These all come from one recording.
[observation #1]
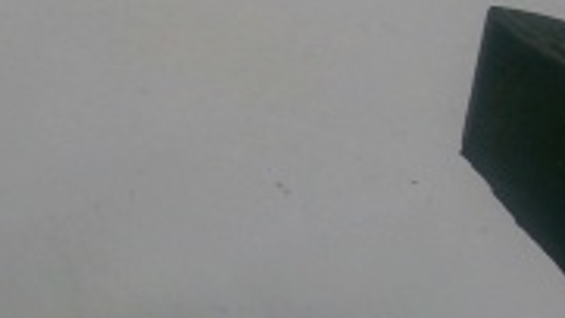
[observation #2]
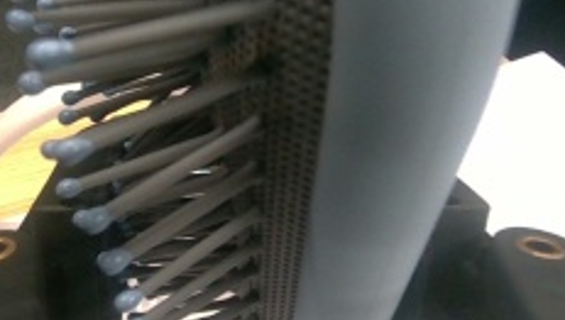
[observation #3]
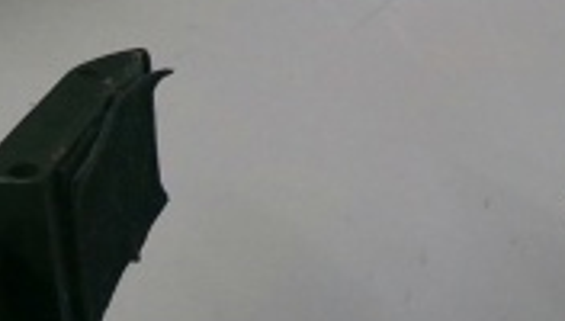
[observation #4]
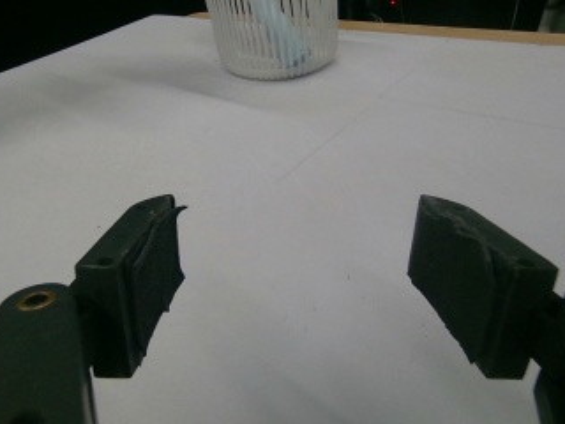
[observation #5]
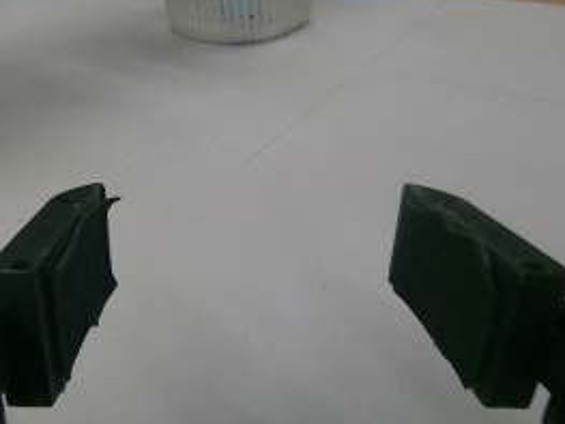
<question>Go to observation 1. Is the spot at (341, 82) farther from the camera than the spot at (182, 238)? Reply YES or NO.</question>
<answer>YES</answer>
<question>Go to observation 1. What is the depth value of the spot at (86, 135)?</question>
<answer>approx. 191 millimeters</answer>
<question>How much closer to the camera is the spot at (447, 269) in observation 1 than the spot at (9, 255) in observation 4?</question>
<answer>30 millimeters</answer>
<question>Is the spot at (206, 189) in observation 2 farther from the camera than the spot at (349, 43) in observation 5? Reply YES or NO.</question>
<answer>NO</answer>
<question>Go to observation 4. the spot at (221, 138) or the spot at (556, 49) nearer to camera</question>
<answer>the spot at (221, 138)</answer>
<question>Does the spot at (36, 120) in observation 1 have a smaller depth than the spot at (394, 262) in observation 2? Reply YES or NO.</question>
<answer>NO</answer>
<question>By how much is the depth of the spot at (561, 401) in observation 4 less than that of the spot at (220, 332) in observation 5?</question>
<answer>99 millimeters</answer>
